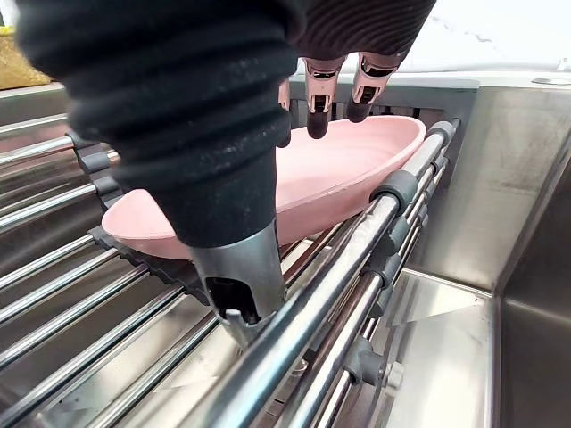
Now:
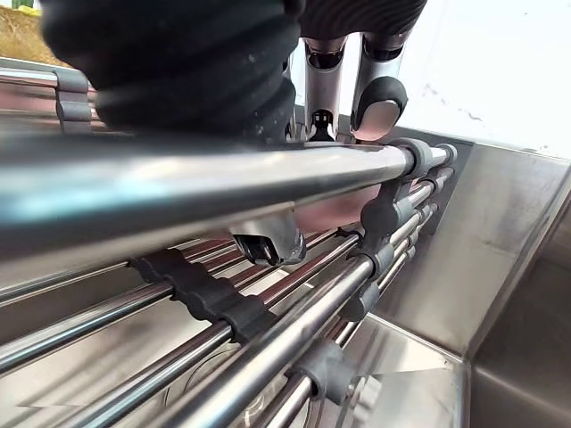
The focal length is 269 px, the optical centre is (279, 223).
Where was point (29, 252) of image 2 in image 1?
on the gripper
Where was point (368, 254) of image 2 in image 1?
on the gripper
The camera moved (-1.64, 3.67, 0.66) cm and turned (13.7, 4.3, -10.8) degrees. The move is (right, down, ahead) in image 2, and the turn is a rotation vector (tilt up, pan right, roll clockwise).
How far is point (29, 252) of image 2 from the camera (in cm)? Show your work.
Match in image 1: it moves with the camera, so can't triangulate
Depth ≈ 2.7 cm
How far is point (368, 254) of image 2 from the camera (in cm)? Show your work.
Match in image 1: it moves with the camera, so can't triangulate
Depth ≈ 9.0 cm
